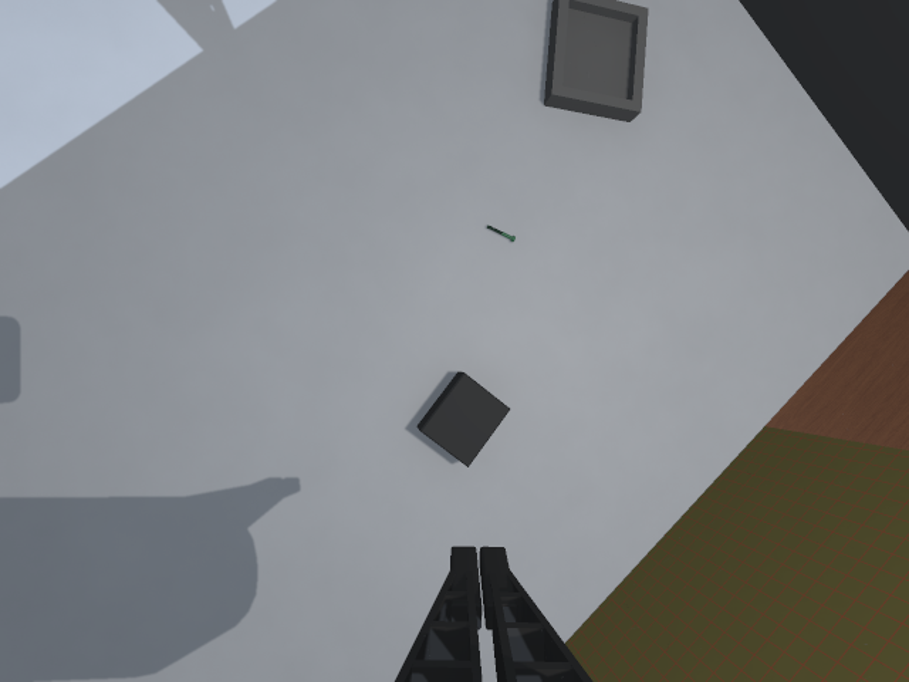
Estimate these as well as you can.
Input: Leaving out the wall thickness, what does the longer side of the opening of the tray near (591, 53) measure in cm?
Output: 7.2
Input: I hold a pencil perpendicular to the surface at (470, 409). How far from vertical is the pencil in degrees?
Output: 0
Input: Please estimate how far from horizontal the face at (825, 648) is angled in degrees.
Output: 90
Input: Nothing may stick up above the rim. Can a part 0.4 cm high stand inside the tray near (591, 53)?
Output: Yes.
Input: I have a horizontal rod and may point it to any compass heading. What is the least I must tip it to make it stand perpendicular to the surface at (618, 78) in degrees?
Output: 90
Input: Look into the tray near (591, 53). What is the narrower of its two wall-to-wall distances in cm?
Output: 6.1
